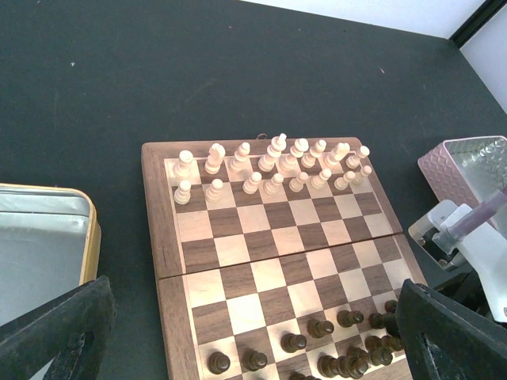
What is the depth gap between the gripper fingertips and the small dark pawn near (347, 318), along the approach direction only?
I'd say 5.5 in.

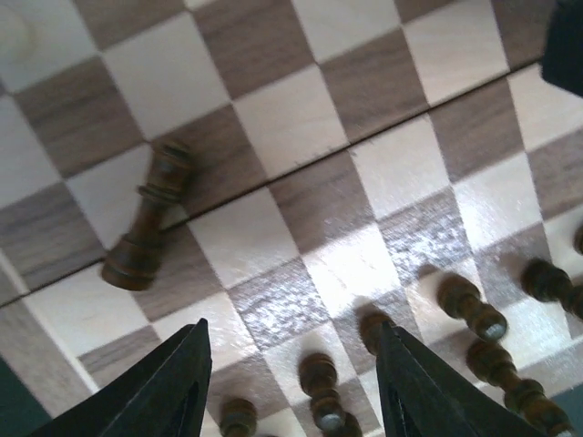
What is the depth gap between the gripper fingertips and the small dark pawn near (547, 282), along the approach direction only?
I'd say 1.6 in.

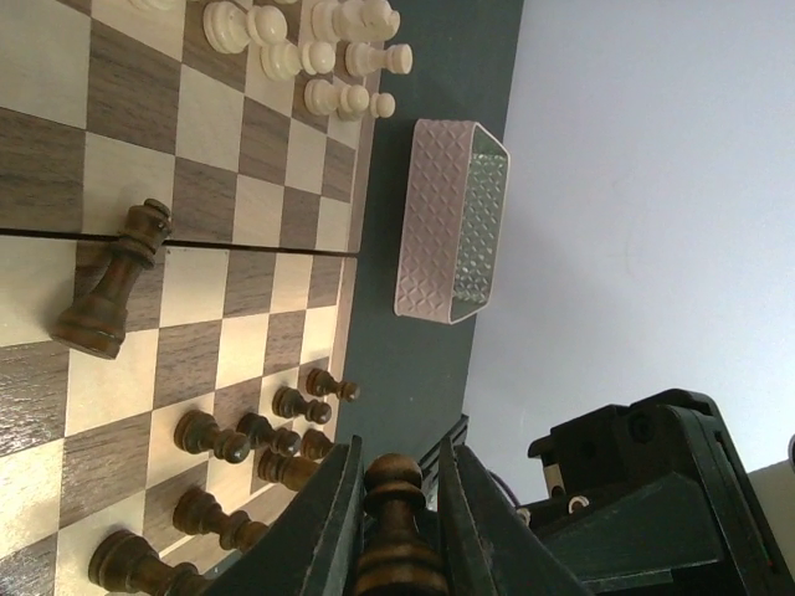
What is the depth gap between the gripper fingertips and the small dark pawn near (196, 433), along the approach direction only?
I'd say 2.7 in.

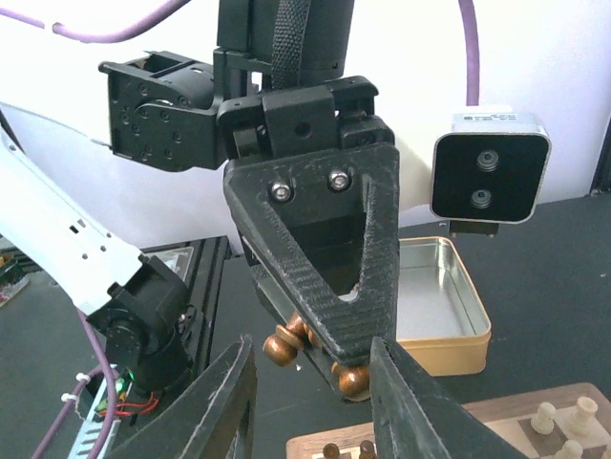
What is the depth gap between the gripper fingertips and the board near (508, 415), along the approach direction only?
I'd say 6.0 in.

